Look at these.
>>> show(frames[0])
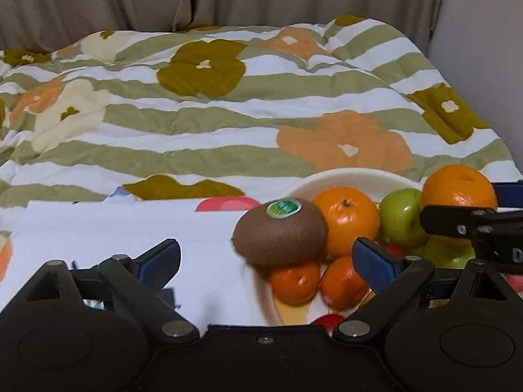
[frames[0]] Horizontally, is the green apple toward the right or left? right
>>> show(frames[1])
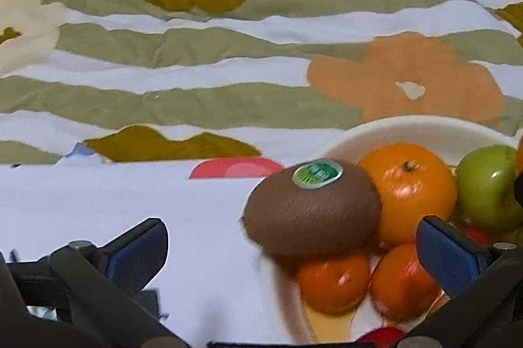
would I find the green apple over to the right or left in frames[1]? right
